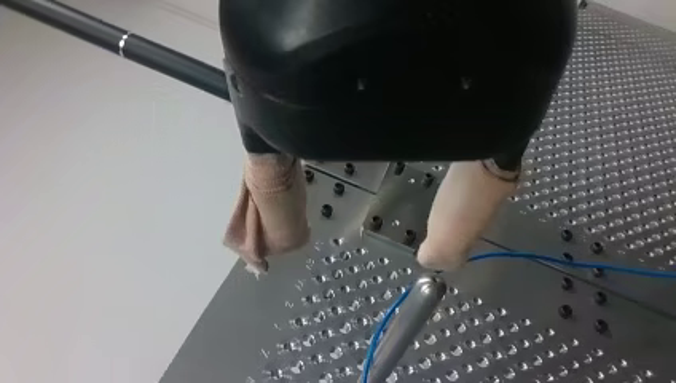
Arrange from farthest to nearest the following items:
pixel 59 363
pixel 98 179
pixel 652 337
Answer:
pixel 98 179 > pixel 59 363 > pixel 652 337

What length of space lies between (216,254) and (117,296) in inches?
8.71

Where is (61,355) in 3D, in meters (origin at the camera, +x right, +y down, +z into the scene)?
(-0.521, 0.274, 0.898)

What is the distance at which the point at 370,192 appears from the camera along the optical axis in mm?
439

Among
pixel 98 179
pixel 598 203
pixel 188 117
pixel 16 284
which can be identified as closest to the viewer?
pixel 598 203

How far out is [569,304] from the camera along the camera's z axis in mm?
405

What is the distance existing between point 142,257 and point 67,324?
19.8 centimetres

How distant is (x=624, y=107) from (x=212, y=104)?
1140 mm

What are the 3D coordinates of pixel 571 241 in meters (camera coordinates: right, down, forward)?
(0.214, 0.033, 0.457)

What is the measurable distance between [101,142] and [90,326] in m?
0.530

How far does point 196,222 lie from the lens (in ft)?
3.828

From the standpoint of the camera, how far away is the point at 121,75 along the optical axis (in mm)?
1467

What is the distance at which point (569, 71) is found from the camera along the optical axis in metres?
0.698

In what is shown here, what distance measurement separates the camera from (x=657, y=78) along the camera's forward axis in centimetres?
74.9

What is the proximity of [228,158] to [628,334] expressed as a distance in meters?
1.121

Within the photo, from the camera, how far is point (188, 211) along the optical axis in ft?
3.894

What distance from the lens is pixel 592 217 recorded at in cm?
48.8

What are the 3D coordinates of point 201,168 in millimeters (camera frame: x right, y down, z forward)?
(-379, -102, 1294)

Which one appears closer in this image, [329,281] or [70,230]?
[329,281]

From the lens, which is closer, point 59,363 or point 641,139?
point 641,139

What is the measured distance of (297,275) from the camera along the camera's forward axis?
364 millimetres

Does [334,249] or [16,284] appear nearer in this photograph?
[334,249]

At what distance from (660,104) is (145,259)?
100.0 centimetres
